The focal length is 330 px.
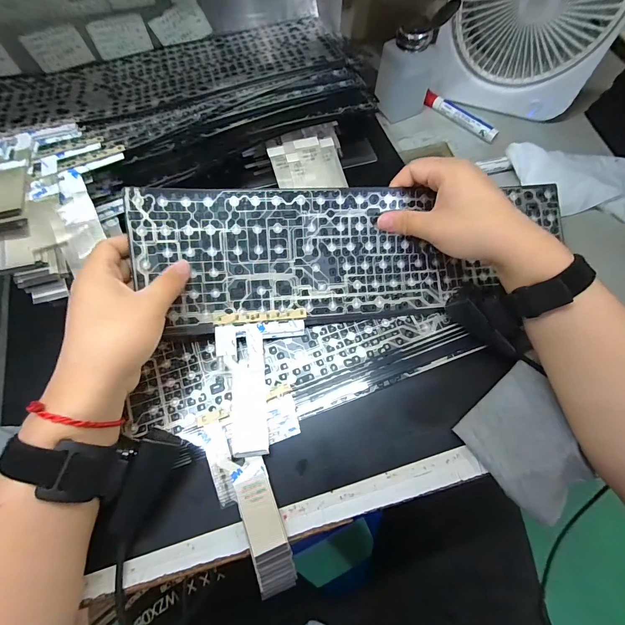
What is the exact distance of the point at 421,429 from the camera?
0.986 ft

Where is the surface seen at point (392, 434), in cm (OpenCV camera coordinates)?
(7.2, 11.0, 29.9)

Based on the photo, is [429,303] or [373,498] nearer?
[373,498]

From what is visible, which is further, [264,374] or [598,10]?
[598,10]

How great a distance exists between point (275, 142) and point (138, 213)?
17.8 centimetres

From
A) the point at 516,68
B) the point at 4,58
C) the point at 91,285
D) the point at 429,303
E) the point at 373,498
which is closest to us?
the point at 91,285

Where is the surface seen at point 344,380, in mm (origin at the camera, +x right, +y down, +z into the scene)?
(30, 64, 312)

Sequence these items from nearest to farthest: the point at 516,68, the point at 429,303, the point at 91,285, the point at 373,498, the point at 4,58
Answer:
1. the point at 91,285
2. the point at 373,498
3. the point at 429,303
4. the point at 4,58
5. the point at 516,68

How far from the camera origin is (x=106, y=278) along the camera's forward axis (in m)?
0.259

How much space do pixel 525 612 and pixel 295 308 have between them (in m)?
0.501

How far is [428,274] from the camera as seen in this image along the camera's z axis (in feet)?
1.126

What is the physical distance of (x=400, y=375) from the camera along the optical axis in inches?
12.61

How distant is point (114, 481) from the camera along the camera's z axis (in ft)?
0.808

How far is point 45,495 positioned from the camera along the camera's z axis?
209 millimetres

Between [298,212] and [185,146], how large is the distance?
0.450 ft

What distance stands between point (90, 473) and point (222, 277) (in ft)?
0.586

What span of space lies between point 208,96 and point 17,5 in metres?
0.218

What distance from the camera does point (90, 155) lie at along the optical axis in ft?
1.031

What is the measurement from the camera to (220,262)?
308 millimetres

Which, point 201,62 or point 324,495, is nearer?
point 324,495

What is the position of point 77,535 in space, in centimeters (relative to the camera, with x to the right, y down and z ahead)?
(-16.5, 15.7, 23.4)

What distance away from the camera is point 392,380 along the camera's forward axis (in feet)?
1.042

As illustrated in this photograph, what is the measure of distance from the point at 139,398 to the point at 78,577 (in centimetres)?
12.9
